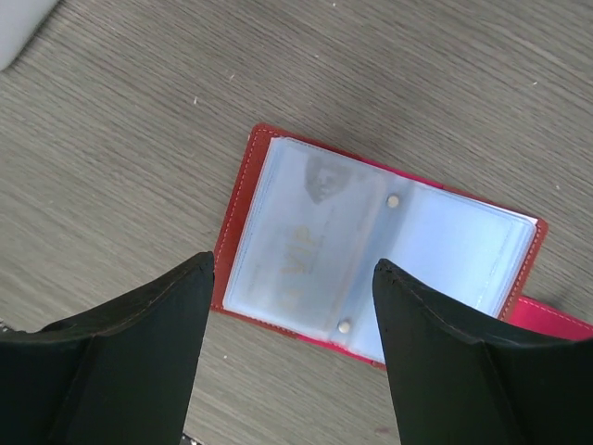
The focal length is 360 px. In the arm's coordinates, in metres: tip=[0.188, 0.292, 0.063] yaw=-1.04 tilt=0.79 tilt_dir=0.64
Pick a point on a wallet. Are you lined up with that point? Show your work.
Wallet: at (318, 212)
Where the gripper would land if it went straight down: (301, 249)
Gap right in the image ≈ 0.008 m
Gap up in the image ≈ 0.020 m
Image right, in the arm's axes = (cos(yaw), sin(yaw)) = (cos(-1.04), sin(-1.04)) = (0.506, -0.862)
Image up, in the arm's axes = (-sin(yaw), cos(yaw)) = (0.862, 0.506)
Move = gap right × image right + gap up × image up = 0.008 × (0.506, -0.862) + 0.020 × (0.862, 0.506) = (0.021, 0.003) m
Target = tip + move = (0.188, 0.292) + (0.021, 0.003) = (0.209, 0.295) m
Length of the move = √(0.021² + 0.003²) = 0.021 m
Lined up (within 0.02 m)? 0.021 ≥ 0.02, so no
